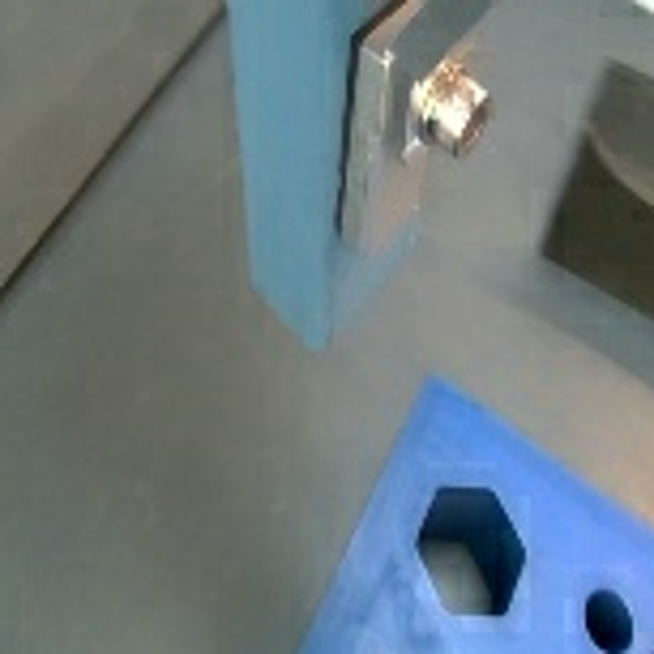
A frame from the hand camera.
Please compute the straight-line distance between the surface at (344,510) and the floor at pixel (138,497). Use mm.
100mm
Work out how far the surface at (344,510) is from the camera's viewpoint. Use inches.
13.0in
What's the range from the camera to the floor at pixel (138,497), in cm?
32.5cm
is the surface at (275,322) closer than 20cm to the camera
No
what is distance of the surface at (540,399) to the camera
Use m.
0.362m
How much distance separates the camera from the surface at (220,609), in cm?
30.6cm
